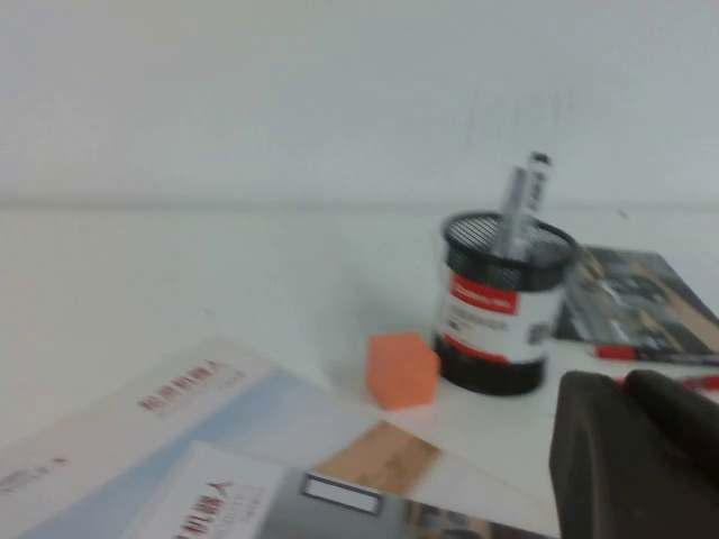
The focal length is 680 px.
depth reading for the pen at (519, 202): 41.9cm
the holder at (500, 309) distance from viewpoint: 41.4cm
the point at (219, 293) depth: 56.0cm
